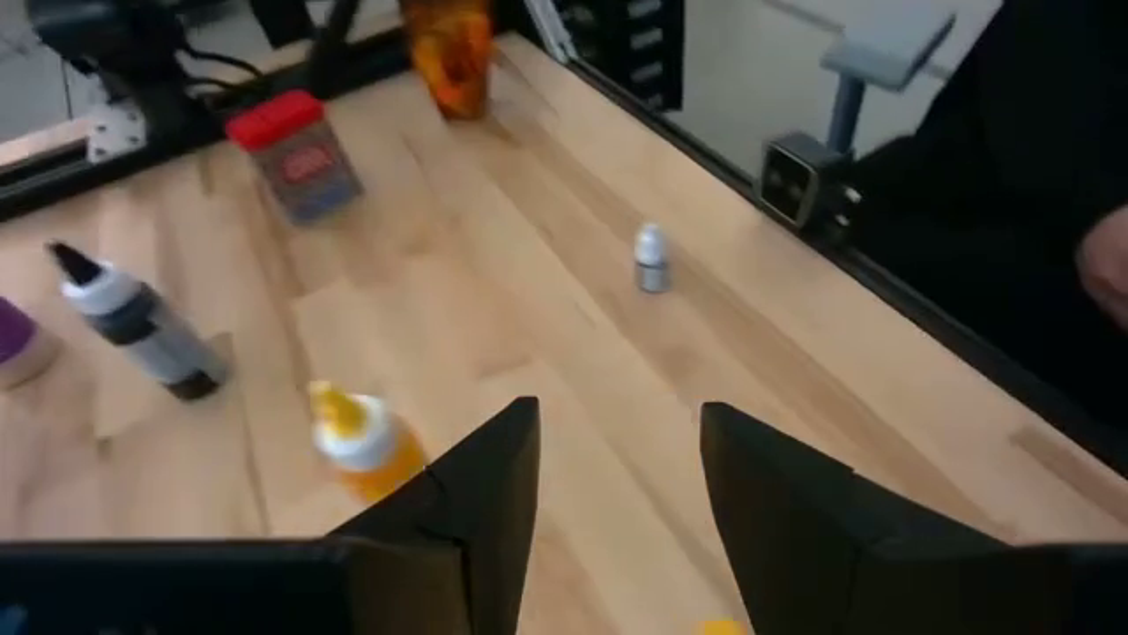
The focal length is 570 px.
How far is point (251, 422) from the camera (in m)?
0.34
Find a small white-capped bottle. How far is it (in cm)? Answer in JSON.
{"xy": [653, 263], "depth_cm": 34.7}
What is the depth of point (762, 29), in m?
2.28
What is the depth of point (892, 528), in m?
0.06
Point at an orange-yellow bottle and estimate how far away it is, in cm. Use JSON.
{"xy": [371, 447], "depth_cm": 21.2}
